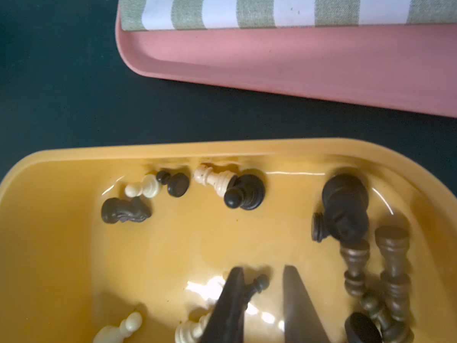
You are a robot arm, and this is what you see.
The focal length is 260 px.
**what's the forward distance to the black pawn at <244, 195> from the fingertips along the gripper's axis**
~0.06 meters

**Whether the white pawn at <149, 185> is to the gripper's right. True or false?**
False

**By how much should the gripper move forward to bring its tips level with the white pawn at <149, 185>?**
~0.09 meters

